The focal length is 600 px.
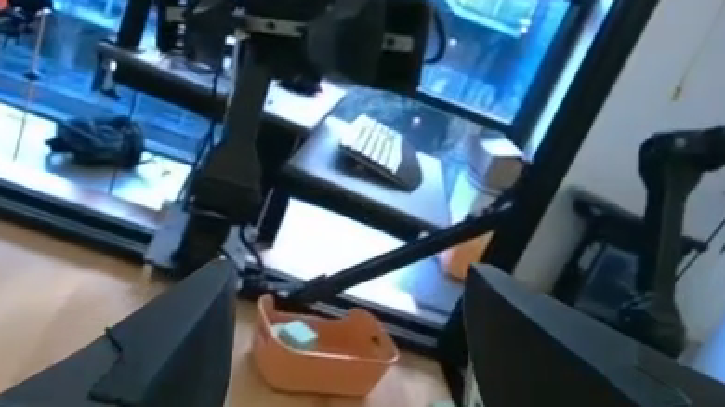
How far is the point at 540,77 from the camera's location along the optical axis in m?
3.728

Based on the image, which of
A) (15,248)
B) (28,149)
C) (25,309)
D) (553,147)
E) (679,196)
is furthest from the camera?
(28,149)

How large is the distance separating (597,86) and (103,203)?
654 mm

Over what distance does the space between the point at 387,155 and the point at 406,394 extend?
75.5 centimetres

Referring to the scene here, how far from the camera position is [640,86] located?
126.41 inches

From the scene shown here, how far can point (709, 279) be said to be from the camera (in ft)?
12.056

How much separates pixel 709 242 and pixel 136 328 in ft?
13.438

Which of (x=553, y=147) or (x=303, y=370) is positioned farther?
(x=553, y=147)

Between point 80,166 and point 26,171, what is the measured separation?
2317mm

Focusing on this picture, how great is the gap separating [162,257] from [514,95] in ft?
10.902

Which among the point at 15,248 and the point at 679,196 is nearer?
the point at 15,248

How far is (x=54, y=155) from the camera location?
9.519ft

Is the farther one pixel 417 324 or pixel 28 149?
pixel 28 149

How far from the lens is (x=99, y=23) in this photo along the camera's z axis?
3.249 metres

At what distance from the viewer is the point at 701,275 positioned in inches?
144.66

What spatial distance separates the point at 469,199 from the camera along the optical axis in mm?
3640

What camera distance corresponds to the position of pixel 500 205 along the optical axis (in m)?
0.777

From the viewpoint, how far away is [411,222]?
46.37 inches

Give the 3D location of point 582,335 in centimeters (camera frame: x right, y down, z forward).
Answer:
(2.7, 1.7, 7.9)

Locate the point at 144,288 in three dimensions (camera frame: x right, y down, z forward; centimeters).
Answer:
(-26.4, 10.3, 70.1)

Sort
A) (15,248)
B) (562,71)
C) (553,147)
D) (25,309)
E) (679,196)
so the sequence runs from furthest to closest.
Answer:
(562,71)
(679,196)
(553,147)
(15,248)
(25,309)

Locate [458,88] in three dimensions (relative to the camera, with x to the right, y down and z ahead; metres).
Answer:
(0.567, -0.701, 3.713)

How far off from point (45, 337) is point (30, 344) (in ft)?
0.058
